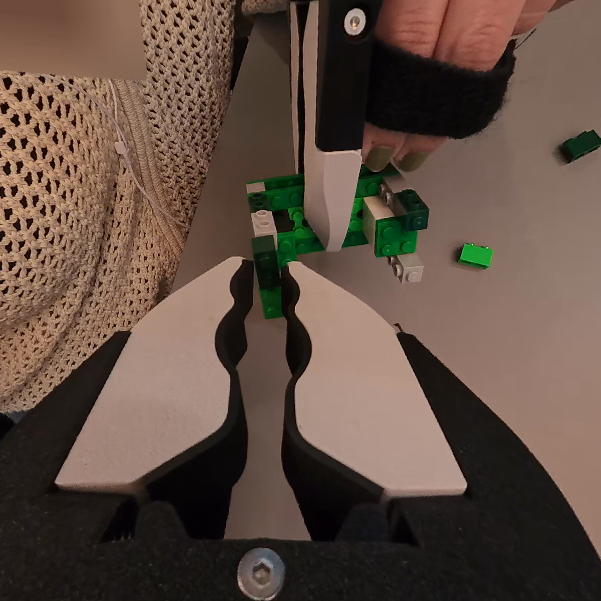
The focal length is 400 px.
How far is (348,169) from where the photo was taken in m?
0.142

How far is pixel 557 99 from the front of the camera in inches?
10.06

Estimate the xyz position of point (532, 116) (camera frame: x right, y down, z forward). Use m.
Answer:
(0.138, -0.112, 0.256)

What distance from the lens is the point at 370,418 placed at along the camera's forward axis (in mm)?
76

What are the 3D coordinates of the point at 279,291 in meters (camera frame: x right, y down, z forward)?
(-0.009, -0.004, 0.147)

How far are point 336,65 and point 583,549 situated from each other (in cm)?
11.9

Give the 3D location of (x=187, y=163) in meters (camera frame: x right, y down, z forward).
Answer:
(-0.094, -0.112, 0.318)

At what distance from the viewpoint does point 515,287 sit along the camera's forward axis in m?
0.242

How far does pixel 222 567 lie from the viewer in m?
0.050

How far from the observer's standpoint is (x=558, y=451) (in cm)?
22.5

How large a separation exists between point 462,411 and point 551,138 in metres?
0.239

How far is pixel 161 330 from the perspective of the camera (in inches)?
3.63

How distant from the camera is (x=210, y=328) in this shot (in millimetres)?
94

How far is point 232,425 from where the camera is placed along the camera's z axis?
72 mm
